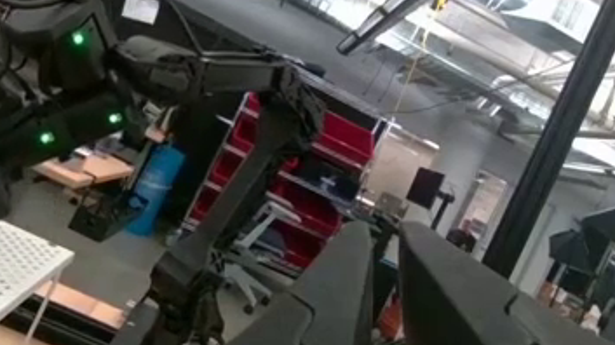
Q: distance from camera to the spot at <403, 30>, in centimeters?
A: About 446.6 cm.
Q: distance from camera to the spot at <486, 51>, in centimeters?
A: About 414.1 cm.
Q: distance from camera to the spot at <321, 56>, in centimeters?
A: About 453.3 cm.
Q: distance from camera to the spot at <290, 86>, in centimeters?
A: About 70.2 cm.
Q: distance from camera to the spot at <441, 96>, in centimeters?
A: About 463.4 cm.
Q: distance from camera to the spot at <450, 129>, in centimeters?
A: About 459.6 cm.
